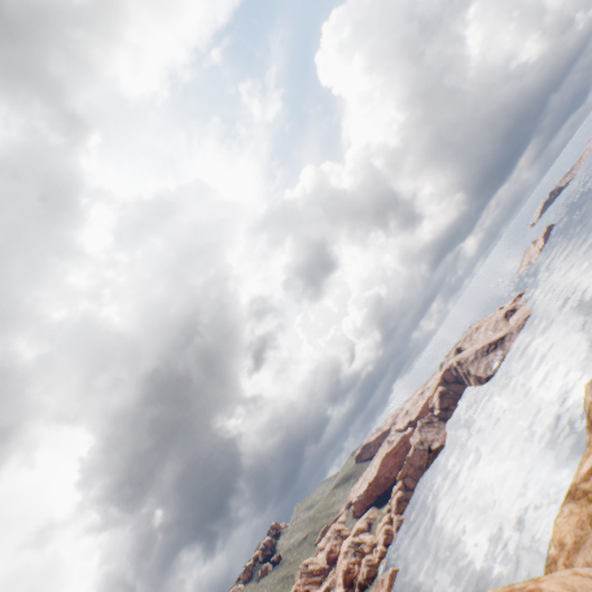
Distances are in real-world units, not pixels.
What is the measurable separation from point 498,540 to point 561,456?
58.2 ft

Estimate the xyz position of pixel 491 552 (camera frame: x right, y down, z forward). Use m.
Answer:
(31.73, 42.96, 74.05)

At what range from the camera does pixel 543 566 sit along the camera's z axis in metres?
59.3

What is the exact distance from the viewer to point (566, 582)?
309cm

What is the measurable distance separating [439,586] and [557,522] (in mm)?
98276

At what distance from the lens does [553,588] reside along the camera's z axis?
308 centimetres

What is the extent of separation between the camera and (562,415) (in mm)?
81752

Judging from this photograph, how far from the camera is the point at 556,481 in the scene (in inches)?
2741

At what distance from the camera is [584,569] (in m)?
3.15

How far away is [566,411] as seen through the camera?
81.3m

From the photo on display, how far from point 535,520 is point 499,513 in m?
13.2

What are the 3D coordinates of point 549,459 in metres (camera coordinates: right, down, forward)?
(41.96, 27.67, 75.96)

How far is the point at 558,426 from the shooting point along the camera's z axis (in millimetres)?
80273

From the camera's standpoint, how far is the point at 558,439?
7732cm

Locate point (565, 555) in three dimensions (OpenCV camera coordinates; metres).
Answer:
(2.58, 2.54, 4.42)
